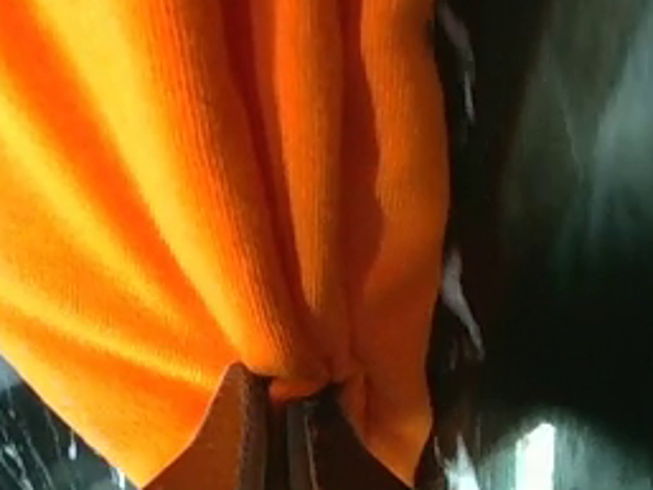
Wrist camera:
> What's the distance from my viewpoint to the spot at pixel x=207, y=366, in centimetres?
Approximately 14.7 centimetres
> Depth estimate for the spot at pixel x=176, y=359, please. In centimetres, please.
Approximately 15.3 centimetres
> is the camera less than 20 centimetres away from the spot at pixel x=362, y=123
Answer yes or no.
Yes
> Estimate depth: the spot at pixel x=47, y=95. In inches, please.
Approximately 5.9 inches
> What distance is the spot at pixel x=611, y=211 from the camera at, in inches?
Approximately 3.9 inches
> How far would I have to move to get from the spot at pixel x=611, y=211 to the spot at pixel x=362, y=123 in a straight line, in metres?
Approximately 0.029 metres
